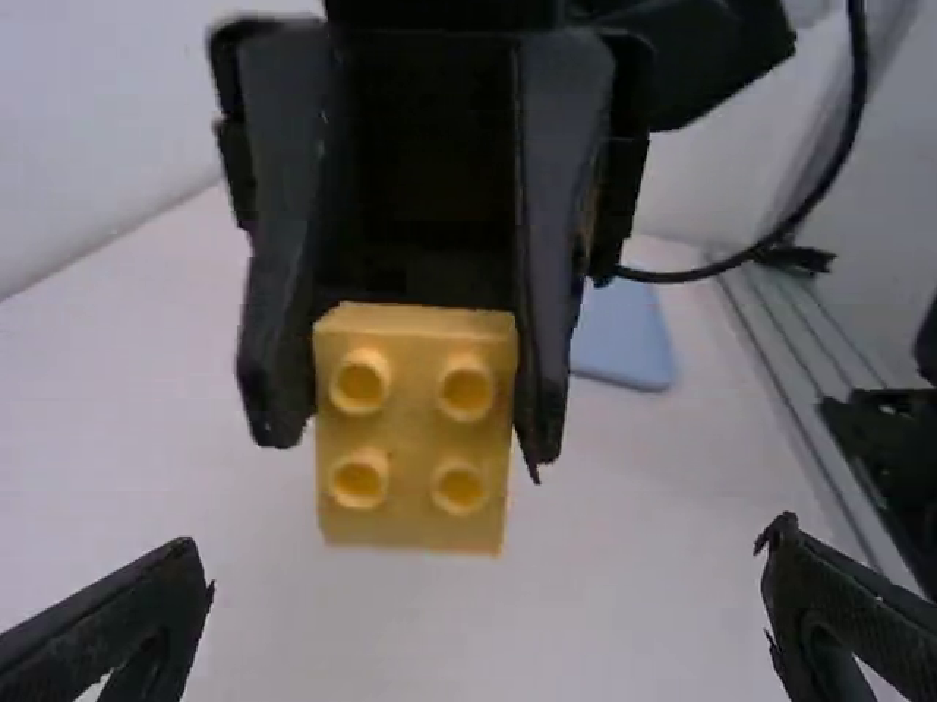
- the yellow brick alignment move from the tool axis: Left by 1.0cm; up by 2.5cm
